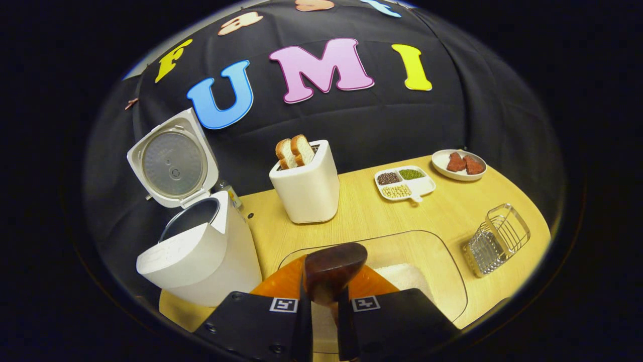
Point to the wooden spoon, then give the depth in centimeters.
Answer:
(334, 269), 6.6 centimeters

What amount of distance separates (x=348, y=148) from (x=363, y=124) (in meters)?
0.126

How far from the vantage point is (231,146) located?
1.893 feet

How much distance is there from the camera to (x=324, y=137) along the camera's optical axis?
59.9 cm

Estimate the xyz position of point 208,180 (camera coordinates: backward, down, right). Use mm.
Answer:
(-328, -11, -284)

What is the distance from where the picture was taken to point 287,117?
0.549 meters

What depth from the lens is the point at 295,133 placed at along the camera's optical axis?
585 mm

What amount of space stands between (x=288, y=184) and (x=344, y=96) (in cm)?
44.8

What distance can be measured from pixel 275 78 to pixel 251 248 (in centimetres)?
62.7

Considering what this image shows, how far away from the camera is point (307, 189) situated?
332 mm

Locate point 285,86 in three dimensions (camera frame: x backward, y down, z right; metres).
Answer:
(-0.482, -0.415, -0.139)

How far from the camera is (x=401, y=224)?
30.6cm

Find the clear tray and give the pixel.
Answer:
(442, 262)

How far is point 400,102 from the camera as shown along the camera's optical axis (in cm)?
53.1

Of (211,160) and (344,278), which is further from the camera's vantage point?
(211,160)

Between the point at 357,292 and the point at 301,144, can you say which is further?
the point at 301,144

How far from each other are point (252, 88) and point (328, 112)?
31.9 cm

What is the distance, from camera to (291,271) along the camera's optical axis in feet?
0.325

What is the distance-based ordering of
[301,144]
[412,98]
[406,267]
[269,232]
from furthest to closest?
1. [412,98]
2. [269,232]
3. [301,144]
4. [406,267]
